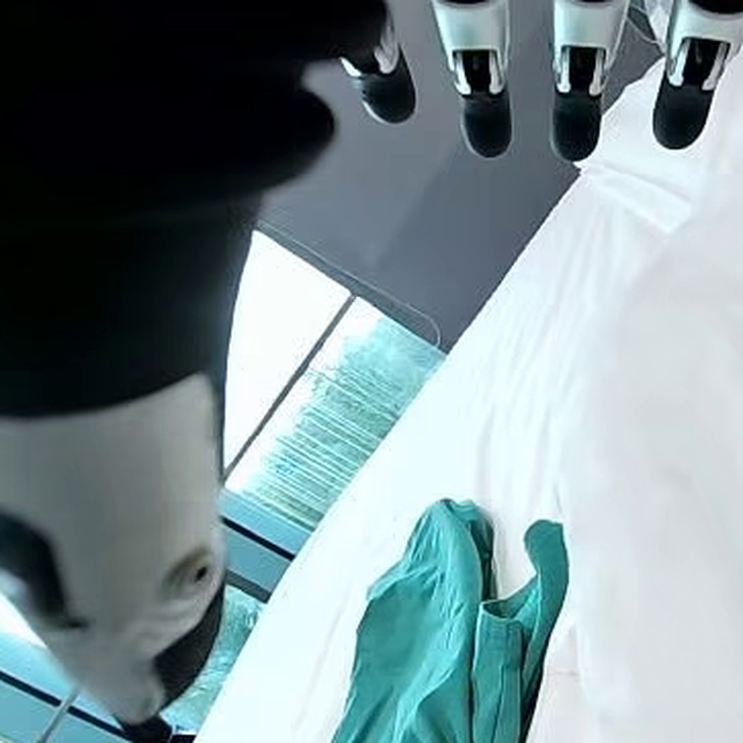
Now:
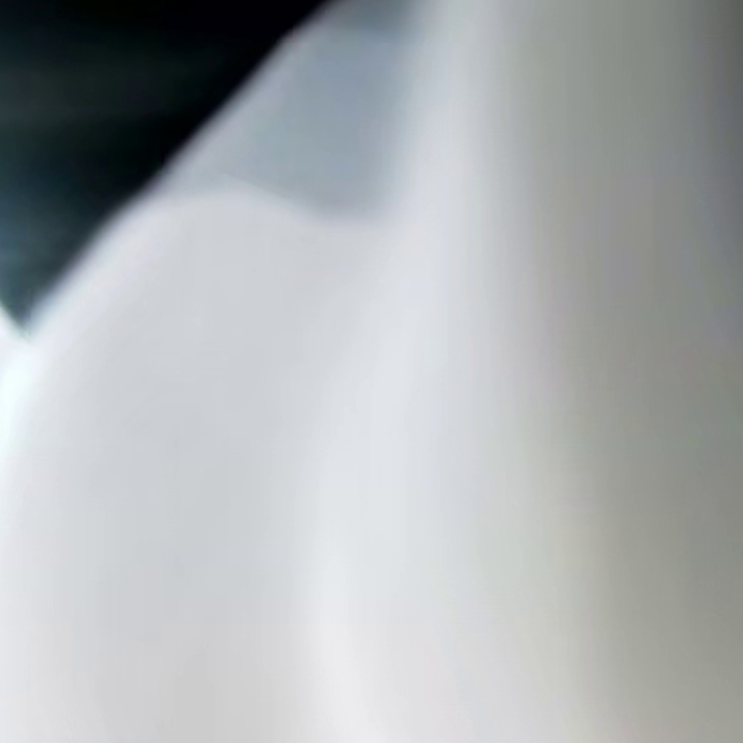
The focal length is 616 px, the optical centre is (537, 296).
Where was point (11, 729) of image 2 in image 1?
[579, 663]
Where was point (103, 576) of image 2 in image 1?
[604, 598]
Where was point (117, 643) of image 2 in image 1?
[616, 624]
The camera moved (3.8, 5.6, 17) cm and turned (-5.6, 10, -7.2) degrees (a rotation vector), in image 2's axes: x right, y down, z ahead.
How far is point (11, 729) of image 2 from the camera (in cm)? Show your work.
In image 1: (579, 663)
Lens distortion: too large to triangulate
Estimated depth ~ 9.5 cm
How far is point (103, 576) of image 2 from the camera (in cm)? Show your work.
In image 1: (604, 598)
Lens distortion: small
Without the rotation = (604, 598) rotated by (5.6, -10, 7.2) degrees = (463, 526)
Shift in x = 463 - 103 = 360 px
Pixels from centre = 463 - 537 = -74 px
Depth = (focal length * move right - pixels from centre * move ahead) / shift = (616 * 3.8 - (-74) * 17) / 360 = (2340.8 - (-1258)) / 360 = 3598.8 / 360 = 10.0 cm
